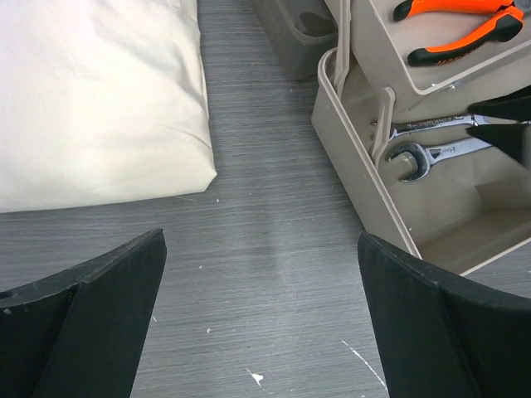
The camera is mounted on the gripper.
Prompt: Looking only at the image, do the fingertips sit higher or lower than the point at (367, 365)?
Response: higher

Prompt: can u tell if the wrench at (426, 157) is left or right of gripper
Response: right

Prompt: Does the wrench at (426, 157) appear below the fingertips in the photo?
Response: no

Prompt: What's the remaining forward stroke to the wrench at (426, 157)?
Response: about 193 millimeters

